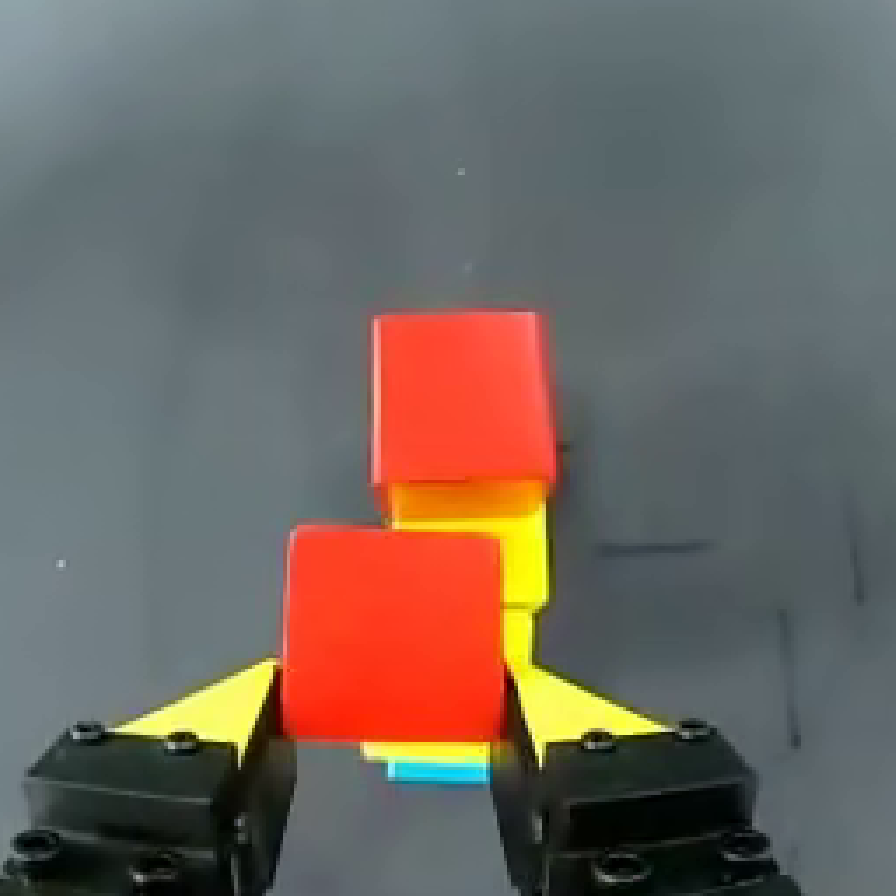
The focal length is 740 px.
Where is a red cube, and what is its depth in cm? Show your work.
Location: (393, 631)
Edge pixels: (286, 638), (502, 650)
Size in the image = sqrt((502 - 286)^2 + (650 - 638)^2) = 216 px
Actual size ≈ 2.9 cm
Depth = focal length * actual size / size in the image = 740 * 2.9 / 216 = 9.9 cm
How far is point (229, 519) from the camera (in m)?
0.234
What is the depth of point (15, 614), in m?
0.222
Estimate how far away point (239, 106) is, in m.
0.305
